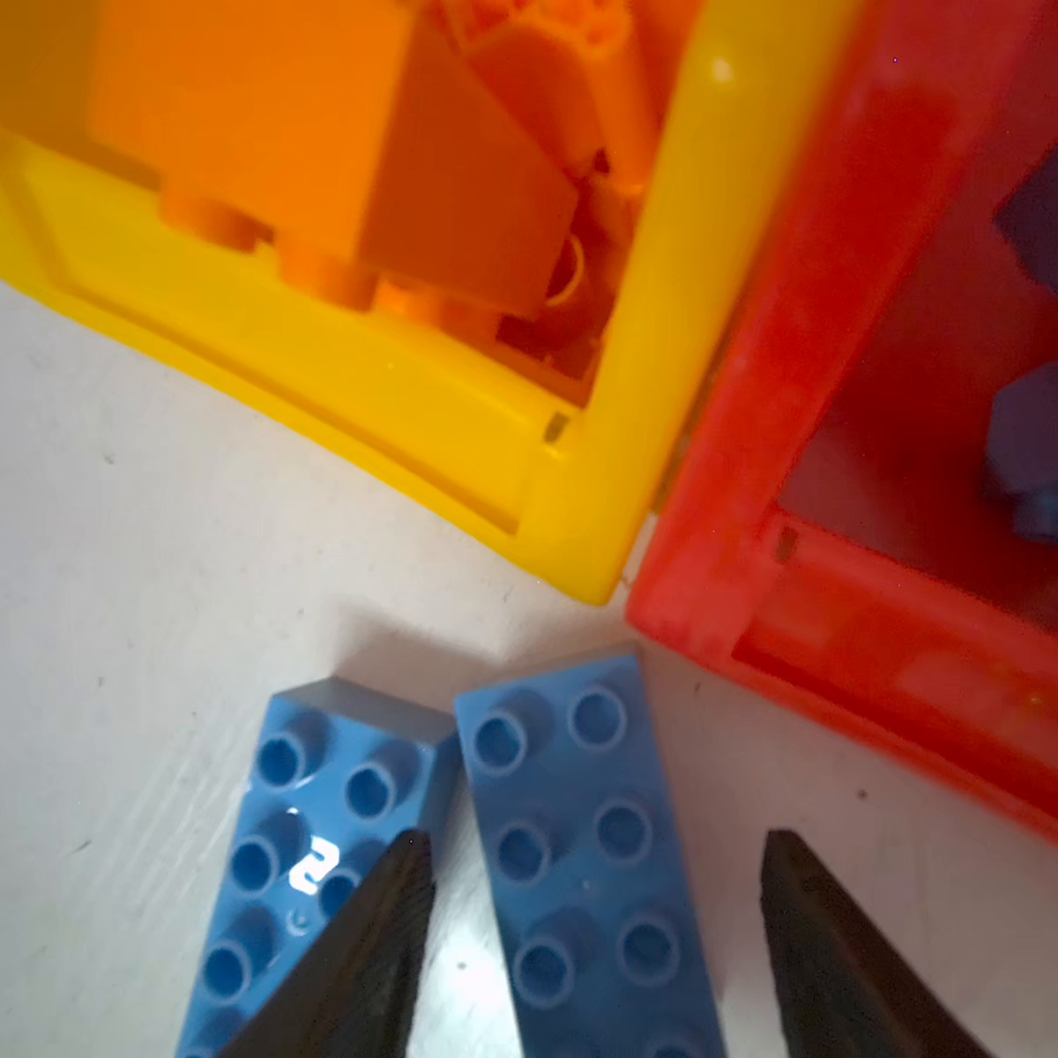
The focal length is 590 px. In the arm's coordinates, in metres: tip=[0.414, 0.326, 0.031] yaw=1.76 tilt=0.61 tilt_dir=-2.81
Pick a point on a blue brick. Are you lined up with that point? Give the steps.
Blue brick: at (581, 870)
Where the gripper would land if lowered straight down: (599, 865)
Error right in the image ≈ -0.003 m
Error up in the image ≈ 0.000 m
Image right, in the arm's axes = (cos(yaw), sin(yaw)) = (cos(1.76), sin(1.76)) = (-0.188, 0.982)
Image up, in the arm's axes = (-sin(yaw), cos(yaw)) = (-0.982, -0.188)
Move = error right * image right + error up * image up = -0.003 * (-0.188, 0.982) + 0.000 * (-0.982, -0.188) = (0.001, -0.003) m
Target = tip + move = (0.414, 0.326) + (0.001, -0.003) = (0.415, 0.323) m
Distance to move = sqrt(0.001^2 + (-0.003)^2) = 0.003 m
Lined up (within 0.02 m)? 0.003 < 0.02, so yes
